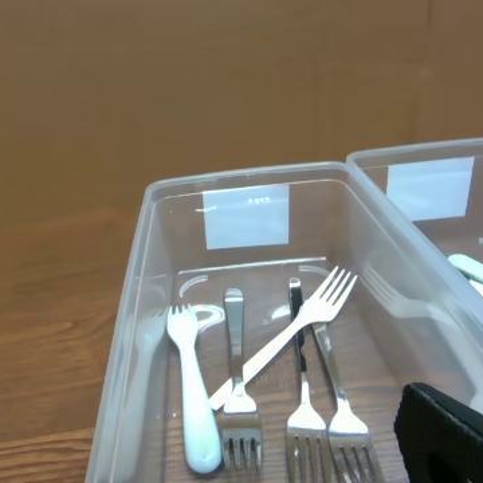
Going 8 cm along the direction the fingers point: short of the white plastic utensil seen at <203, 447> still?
Yes
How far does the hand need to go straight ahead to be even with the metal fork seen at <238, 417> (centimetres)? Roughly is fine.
14 cm or so.
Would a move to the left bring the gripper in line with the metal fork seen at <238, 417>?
No
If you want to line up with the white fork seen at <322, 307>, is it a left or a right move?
Pretty sure it's right.
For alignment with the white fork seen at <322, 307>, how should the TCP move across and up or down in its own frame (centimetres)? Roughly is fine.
Go 12 cm to the right and 14 cm down.
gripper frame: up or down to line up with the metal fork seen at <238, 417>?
It's down in the gripper's frame.
